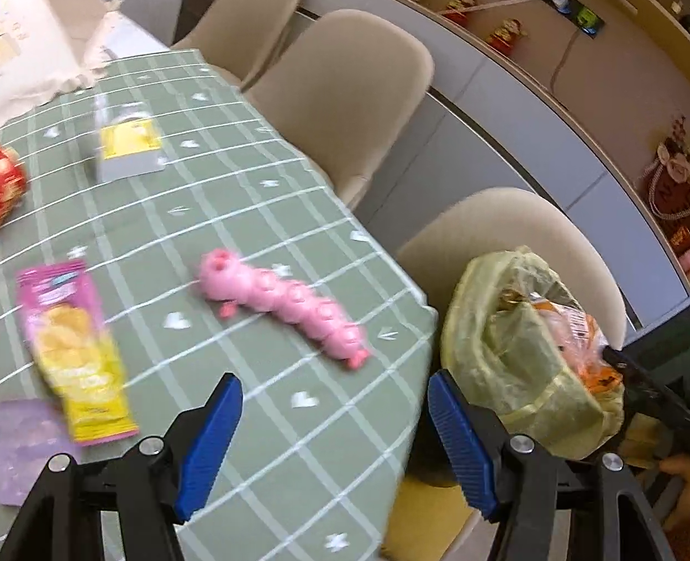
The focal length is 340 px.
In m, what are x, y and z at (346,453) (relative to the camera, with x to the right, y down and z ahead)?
(0.001, 0.124, 0.221)

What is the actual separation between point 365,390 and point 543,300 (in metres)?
0.204

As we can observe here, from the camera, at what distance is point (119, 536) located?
0.411ft

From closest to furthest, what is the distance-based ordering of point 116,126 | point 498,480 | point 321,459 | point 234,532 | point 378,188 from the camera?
point 498,480 < point 234,532 < point 321,459 < point 116,126 < point 378,188

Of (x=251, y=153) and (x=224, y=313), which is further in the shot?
(x=251, y=153)

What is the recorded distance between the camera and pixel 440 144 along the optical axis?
0.892 metres

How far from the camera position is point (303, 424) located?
221 millimetres

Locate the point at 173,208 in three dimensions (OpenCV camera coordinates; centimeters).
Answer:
(-15.2, -6.6, 27.1)

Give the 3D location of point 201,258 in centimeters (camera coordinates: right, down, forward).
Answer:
(-11.6, -1.9, 25.7)

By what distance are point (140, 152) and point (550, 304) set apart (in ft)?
1.394

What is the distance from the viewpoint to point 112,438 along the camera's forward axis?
5.91 inches

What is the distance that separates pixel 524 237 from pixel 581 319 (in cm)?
12.5

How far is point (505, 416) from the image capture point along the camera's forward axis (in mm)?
246

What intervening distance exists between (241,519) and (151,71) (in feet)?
1.832

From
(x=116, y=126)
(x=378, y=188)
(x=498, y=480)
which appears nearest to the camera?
(x=498, y=480)

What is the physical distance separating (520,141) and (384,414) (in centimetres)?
80.5

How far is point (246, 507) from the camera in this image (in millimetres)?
174

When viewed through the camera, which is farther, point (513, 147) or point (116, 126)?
point (513, 147)

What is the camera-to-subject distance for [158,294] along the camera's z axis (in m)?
0.225

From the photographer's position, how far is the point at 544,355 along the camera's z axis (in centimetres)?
24.3

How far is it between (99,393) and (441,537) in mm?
541

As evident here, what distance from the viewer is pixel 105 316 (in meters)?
0.197
